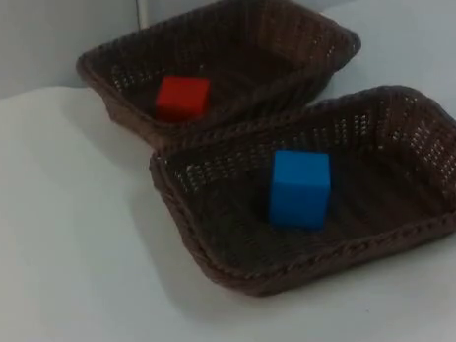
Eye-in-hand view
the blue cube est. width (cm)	5.2
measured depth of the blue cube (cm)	52.7
